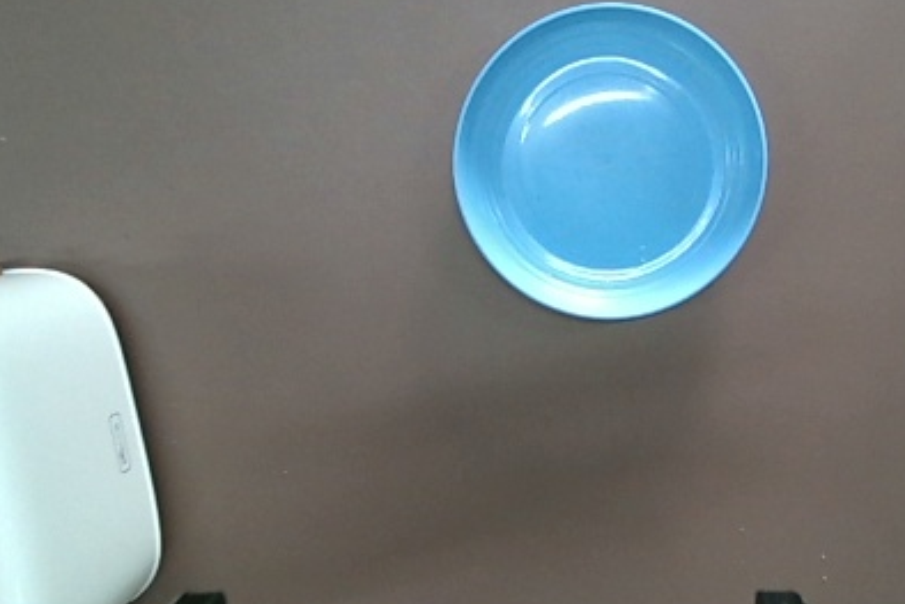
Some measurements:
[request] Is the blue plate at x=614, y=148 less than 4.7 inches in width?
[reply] no
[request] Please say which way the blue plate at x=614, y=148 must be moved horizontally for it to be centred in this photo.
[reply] left
